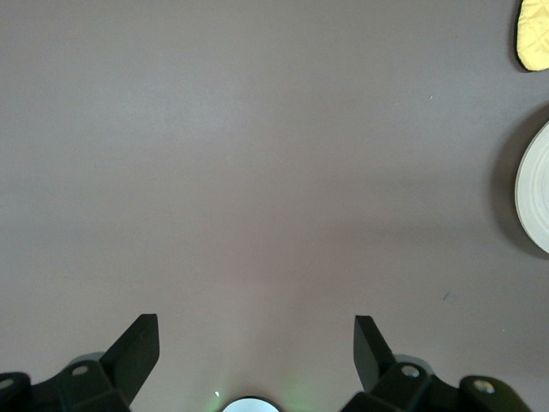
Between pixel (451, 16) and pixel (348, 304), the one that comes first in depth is pixel (451, 16).
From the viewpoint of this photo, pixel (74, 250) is 26 in away.
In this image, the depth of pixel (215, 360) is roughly 28 in.
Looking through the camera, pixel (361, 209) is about 24 in away.
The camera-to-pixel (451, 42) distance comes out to 22 in.
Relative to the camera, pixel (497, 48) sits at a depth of 22 in.
